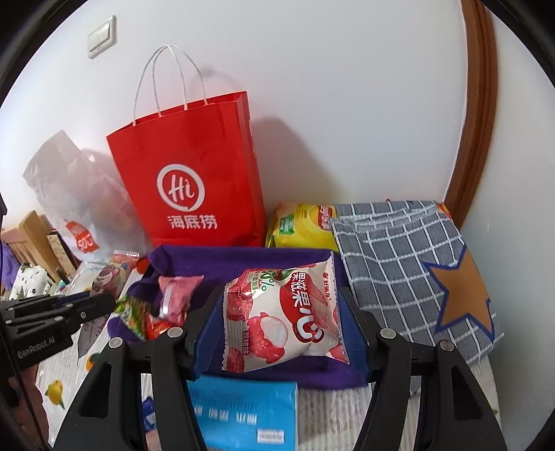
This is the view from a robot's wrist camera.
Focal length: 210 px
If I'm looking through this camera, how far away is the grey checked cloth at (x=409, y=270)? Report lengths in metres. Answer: 0.308 metres.
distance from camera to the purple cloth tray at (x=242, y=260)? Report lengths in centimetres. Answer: Depth: 36.2 centimetres.
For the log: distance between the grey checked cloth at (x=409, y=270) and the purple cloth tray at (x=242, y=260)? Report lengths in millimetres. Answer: Around 286 millimetres, point to point.
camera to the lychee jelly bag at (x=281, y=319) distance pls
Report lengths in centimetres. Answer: 9.3 centimetres, roughly.
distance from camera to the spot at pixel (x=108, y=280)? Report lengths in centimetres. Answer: Its depth is about 13.8 centimetres.
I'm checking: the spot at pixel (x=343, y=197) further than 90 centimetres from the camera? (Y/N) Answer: N.
